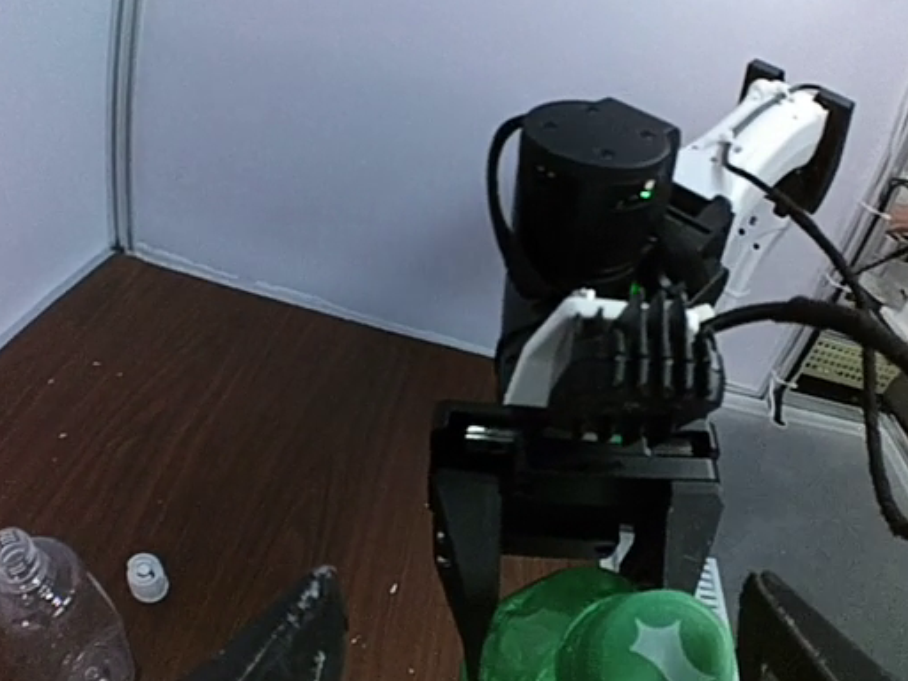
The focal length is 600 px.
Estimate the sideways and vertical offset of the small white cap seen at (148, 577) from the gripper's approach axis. 0.298 m to the left; 0.254 m down.
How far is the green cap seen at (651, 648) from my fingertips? Roughly 0.021 m.
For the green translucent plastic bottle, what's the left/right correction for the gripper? 0.007 m to the right.
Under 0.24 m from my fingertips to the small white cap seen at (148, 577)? Nope.
